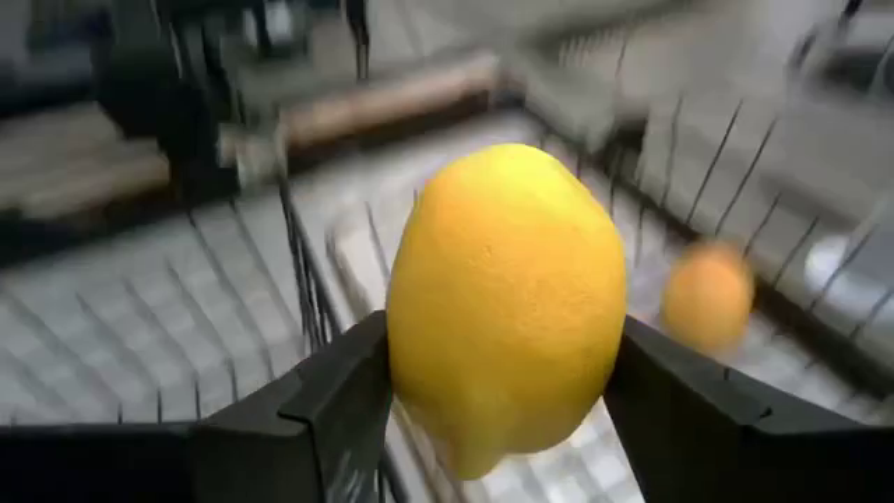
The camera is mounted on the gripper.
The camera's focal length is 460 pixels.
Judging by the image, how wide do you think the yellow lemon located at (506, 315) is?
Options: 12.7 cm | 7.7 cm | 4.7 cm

4.7 cm

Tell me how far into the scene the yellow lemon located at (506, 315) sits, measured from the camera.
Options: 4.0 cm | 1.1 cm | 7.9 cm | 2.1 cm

7.9 cm

